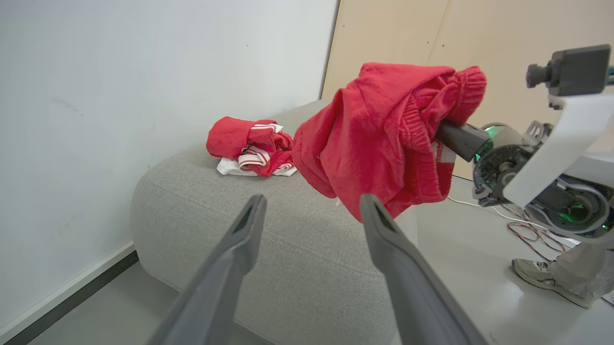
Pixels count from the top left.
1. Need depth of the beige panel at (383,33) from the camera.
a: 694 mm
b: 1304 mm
b: 1304 mm
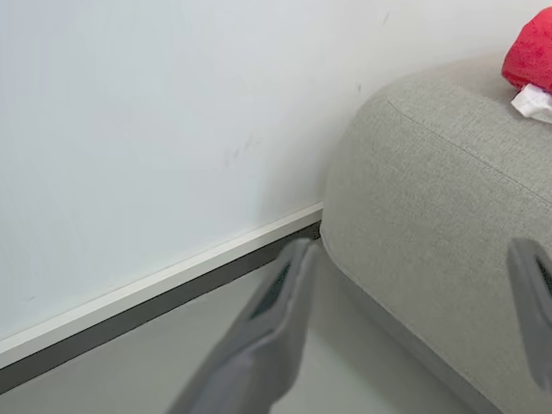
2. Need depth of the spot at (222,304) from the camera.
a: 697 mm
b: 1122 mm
a: 697 mm
